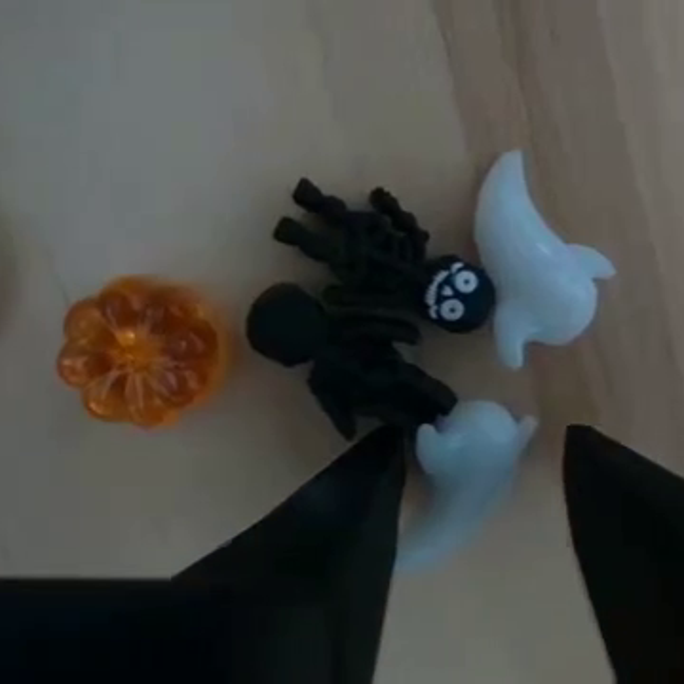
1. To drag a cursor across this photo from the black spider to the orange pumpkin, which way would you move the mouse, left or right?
left
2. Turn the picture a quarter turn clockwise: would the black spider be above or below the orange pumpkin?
below
